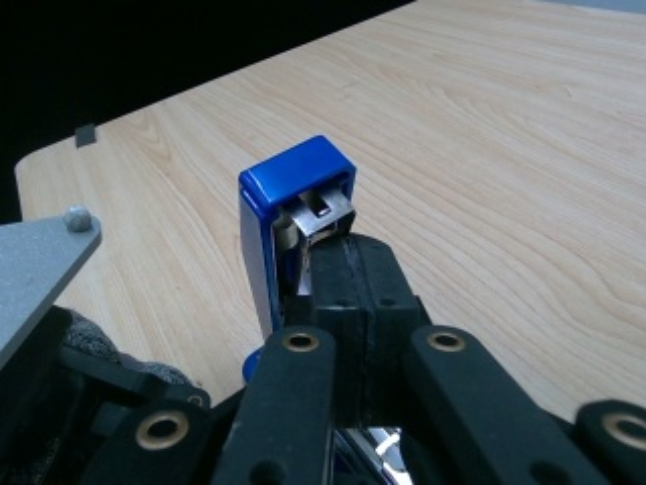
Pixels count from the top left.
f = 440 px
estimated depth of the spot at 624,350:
0.189 m
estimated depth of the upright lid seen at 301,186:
0.107 m
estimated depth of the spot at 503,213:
0.264 m
